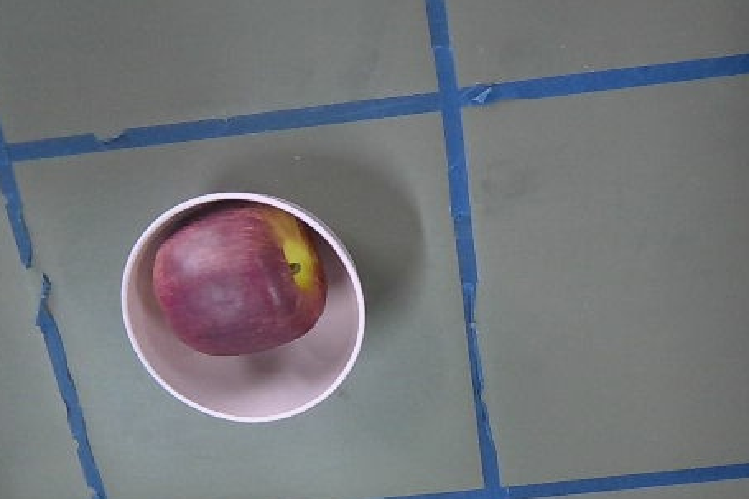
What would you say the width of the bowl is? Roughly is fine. About 12 cm across.
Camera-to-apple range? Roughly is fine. Maybe 35 cm.
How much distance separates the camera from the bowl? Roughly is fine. That's 41 cm.
